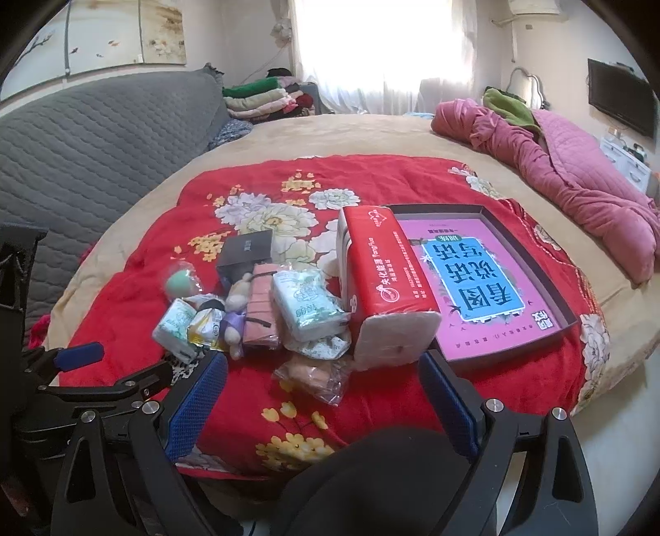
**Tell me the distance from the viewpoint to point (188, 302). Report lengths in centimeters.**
Maybe 29.6 cm.

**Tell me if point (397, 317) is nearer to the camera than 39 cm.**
Yep.

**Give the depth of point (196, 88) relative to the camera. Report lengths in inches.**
Approximately 42.7 in.

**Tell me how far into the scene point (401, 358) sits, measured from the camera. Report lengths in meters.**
Roughly 0.244 m from the viewpoint.

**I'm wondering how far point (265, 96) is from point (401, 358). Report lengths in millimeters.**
It's about 2014 mm.

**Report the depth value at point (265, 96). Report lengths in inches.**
About 59.4 in.

